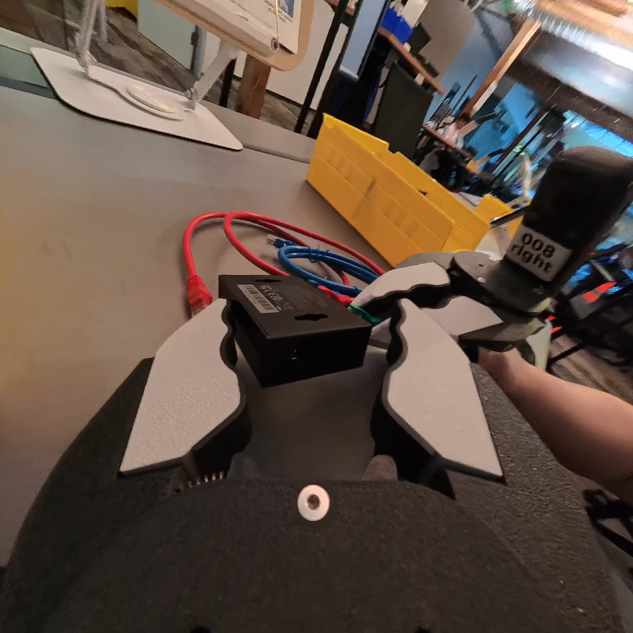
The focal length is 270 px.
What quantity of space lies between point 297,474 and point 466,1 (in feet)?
25.560

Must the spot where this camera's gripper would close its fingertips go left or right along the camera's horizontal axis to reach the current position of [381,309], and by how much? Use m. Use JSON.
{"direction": "right", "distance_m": 0.043}

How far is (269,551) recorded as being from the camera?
1.71 inches

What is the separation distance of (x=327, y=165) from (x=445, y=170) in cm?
526.3

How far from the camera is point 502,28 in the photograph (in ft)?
16.081

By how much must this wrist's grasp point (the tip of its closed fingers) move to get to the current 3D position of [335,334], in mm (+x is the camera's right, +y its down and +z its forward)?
(9, 17, -28)

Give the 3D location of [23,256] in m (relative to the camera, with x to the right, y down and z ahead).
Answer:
(-0.179, -0.037, 0.162)

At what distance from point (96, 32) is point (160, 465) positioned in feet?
14.656

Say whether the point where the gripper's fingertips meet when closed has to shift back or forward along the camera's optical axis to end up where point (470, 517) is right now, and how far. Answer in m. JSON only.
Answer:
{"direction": "back", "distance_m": 0.096}

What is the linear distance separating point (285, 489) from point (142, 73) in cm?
378.4

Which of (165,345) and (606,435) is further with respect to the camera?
(606,435)

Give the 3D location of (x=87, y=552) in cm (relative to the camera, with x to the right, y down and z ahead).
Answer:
(-4.0, 4.1, 4.6)

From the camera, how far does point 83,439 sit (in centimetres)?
6.3

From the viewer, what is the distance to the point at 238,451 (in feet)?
0.242

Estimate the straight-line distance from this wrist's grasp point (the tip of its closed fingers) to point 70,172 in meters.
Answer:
0.251

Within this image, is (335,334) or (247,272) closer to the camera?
(335,334)

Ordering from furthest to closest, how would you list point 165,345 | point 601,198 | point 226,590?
point 601,198 → point 165,345 → point 226,590

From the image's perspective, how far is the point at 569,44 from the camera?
168.46 inches

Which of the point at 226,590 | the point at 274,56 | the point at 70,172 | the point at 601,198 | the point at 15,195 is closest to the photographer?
the point at 226,590

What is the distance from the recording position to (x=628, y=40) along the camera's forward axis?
11.738ft

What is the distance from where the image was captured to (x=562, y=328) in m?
1.745

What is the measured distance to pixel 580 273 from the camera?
1760 millimetres

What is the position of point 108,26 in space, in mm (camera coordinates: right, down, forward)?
(-2332, -3244, 2975)

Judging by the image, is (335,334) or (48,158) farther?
(48,158)

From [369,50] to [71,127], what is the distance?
108.5 cm

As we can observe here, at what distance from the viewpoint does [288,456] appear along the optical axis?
0.159 m

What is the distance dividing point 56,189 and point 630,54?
6.655 meters
